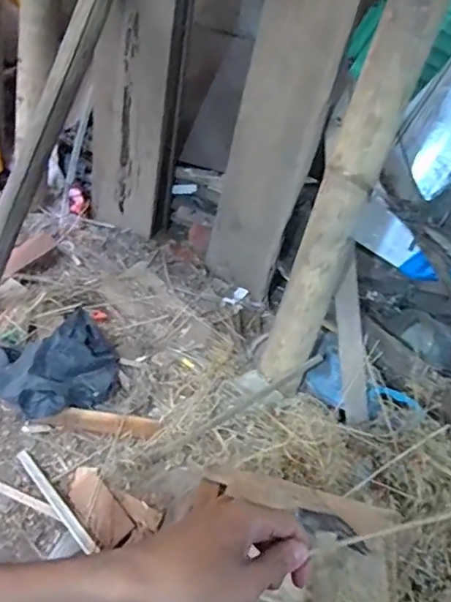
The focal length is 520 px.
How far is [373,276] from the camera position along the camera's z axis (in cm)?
119.8

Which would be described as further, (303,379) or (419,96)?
(419,96)

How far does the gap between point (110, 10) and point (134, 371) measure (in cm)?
71.1

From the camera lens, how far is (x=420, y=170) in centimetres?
118.2

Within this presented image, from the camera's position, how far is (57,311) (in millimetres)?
1077

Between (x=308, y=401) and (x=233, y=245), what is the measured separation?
0.403m

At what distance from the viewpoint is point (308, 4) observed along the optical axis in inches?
35.34

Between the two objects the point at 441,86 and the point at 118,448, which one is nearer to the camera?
the point at 118,448

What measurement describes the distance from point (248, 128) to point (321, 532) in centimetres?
74.8

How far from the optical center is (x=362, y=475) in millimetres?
878

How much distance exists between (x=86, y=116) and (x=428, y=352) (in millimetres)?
982

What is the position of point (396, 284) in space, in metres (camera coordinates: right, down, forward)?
(0.381, -0.041, 1.210)

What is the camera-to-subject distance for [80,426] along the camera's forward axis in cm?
92.6

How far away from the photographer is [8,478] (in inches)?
33.75

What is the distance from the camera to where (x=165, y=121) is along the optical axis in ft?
3.828

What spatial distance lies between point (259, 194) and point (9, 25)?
2.586 feet

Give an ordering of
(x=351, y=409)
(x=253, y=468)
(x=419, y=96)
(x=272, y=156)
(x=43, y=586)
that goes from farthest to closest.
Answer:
(x=419, y=96), (x=272, y=156), (x=351, y=409), (x=253, y=468), (x=43, y=586)

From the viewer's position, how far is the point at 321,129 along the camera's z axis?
0.988 metres

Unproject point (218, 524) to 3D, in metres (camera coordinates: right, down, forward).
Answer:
(-0.006, 0.138, 0.335)

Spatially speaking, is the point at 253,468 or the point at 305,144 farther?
the point at 305,144

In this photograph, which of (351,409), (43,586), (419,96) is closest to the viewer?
(43,586)

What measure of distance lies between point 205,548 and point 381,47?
28.57 inches

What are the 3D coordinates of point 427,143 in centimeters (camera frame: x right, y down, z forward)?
(44.4, -35.2, 117.6)
